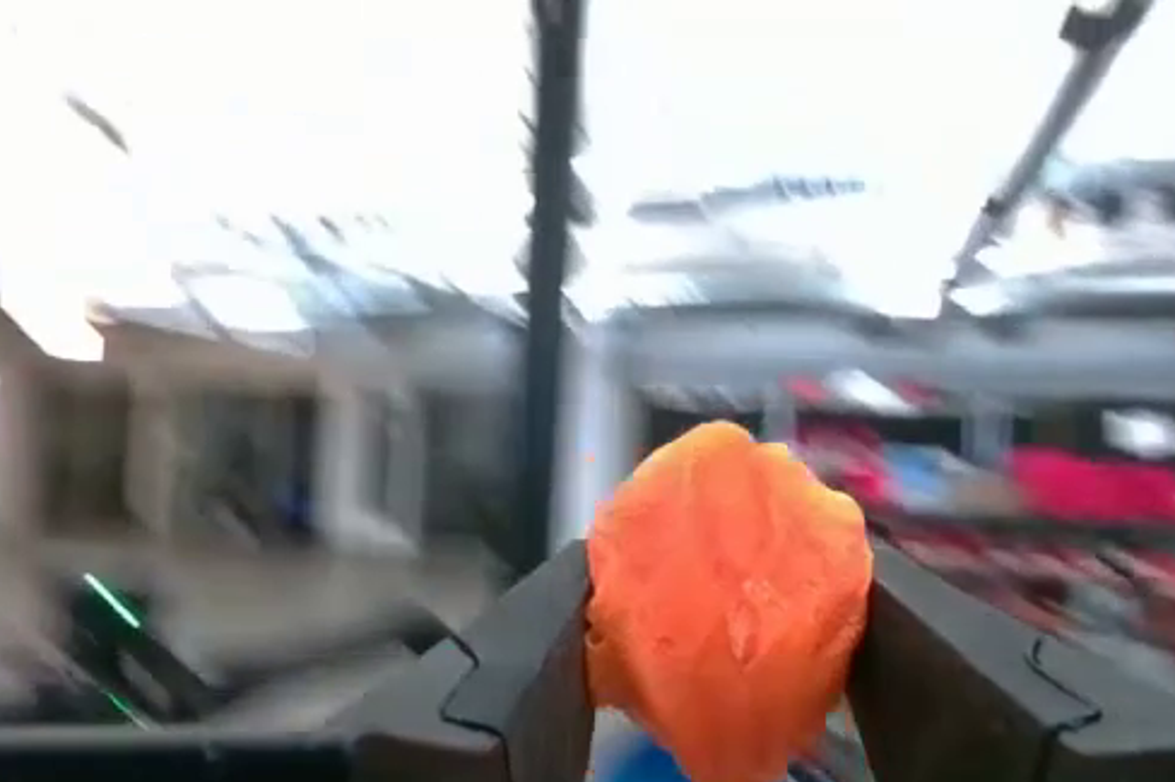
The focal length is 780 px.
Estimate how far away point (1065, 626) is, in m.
1.933
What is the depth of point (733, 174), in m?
3.651
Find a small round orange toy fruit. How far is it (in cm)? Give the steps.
Location: (733, 561)
Opposite edges: (605, 503), (838, 697)
Size in the image = √((838 - 605)² + (697 - 503)²) = 303 px
Physical size ≈ 3.5 cm
Distance from the camera = focal length · physical size / size in the image = 780 · 3.5 / 303 = 9.0 cm
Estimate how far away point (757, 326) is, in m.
4.923
